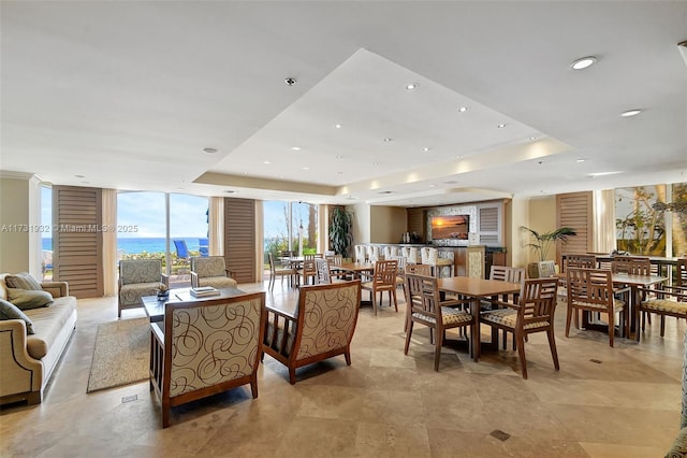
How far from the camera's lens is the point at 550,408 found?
2.49 m

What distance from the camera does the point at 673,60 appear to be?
6.58 ft

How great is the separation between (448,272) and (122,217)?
8376 millimetres

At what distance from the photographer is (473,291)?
337 centimetres

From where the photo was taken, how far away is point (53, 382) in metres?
3.01

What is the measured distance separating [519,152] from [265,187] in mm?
5408

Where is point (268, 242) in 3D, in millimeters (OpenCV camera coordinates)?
(-2439, 439, 10086)

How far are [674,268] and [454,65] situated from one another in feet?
23.4

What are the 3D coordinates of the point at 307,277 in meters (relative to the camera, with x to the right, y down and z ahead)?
(-0.86, 1.17, 7.36)

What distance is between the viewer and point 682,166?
4910mm

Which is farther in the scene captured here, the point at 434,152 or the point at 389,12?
the point at 434,152

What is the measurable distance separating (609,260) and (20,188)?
10.9 m

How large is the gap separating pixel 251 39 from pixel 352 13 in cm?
61

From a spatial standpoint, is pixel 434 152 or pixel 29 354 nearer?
pixel 29 354

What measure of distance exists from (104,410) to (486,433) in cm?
299

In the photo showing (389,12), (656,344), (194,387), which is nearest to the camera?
(389,12)

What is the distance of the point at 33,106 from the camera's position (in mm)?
2637

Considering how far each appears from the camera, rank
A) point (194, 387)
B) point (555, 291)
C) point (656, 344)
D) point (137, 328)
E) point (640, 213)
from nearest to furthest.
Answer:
point (194, 387), point (555, 291), point (656, 344), point (137, 328), point (640, 213)

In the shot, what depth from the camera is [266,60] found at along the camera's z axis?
78.0 inches

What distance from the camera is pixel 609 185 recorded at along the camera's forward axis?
6.86 meters

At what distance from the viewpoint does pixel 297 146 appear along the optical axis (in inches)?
193

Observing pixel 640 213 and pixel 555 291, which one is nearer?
pixel 555 291

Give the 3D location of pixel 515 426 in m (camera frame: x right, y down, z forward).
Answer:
(1.26, 1.44, 2.25)
